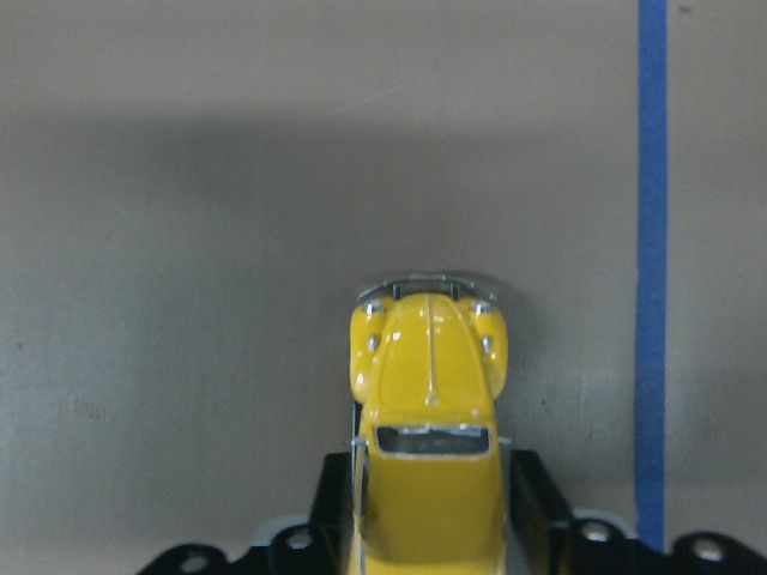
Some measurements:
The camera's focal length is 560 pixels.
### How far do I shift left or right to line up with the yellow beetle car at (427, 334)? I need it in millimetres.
Left by 1 mm

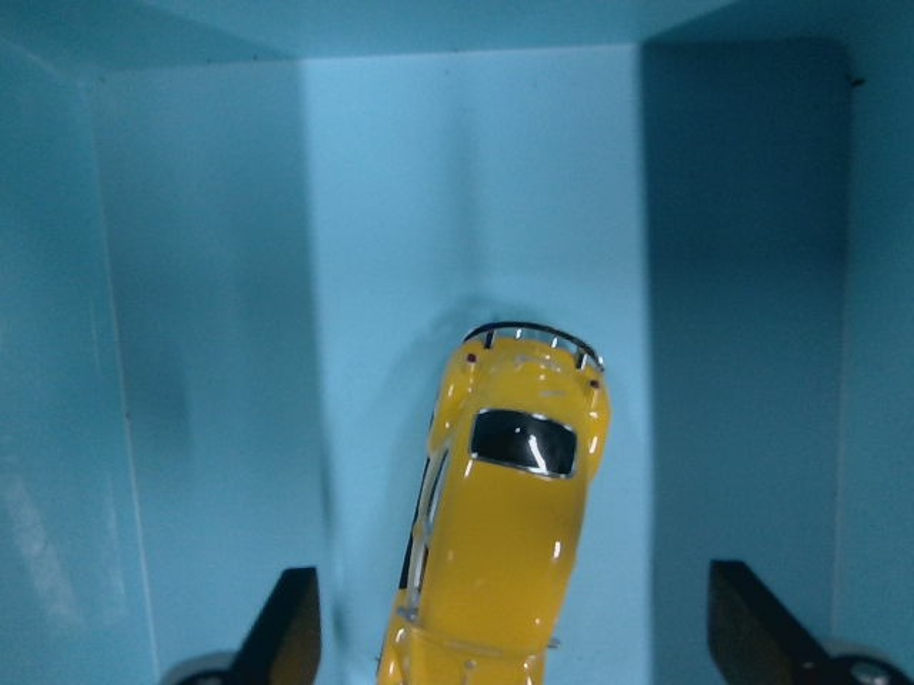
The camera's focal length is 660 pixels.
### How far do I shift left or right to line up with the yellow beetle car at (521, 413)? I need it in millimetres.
Right by 4 mm

